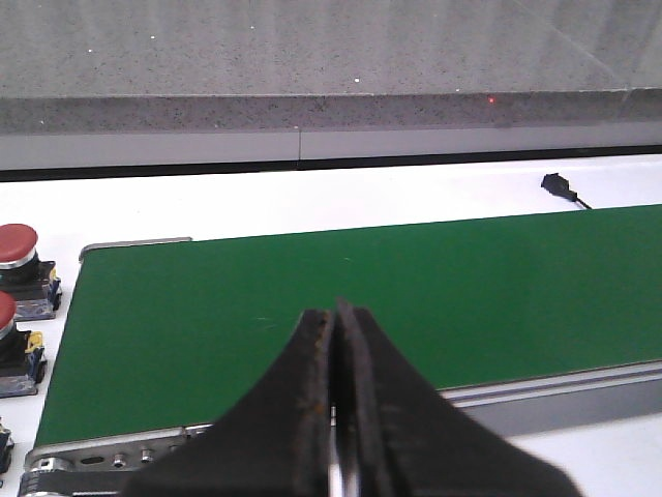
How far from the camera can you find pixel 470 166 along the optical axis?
61.0cm

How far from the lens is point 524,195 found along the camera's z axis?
1.873 feet

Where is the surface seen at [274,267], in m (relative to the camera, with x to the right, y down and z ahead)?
(-0.042, 0.031, 0.371)

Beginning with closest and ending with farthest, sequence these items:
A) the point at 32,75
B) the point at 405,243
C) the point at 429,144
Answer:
1. the point at 405,243
2. the point at 32,75
3. the point at 429,144

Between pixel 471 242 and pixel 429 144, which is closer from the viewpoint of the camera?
pixel 471 242

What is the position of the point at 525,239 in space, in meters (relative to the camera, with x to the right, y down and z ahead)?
(0.156, 0.011, 0.410)

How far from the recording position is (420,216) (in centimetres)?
53.2

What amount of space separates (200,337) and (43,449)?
9.8 cm

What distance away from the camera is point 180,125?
0.525 m

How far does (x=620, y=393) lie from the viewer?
13.45 inches

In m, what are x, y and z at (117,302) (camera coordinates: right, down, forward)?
(-0.142, 0.051, 0.339)

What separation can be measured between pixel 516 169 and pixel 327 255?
331mm

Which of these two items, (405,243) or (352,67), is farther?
(352,67)

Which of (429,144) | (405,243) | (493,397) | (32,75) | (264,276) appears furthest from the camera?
(429,144)

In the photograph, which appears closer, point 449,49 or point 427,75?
point 427,75

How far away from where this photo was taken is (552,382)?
31.8cm

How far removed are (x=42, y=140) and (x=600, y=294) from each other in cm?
52.9

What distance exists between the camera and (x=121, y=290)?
1.139ft

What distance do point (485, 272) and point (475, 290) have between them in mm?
21

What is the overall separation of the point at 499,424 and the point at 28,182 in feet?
1.658

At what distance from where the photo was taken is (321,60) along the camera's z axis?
58.5cm

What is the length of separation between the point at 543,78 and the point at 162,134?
42.7cm

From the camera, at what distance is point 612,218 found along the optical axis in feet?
1.414
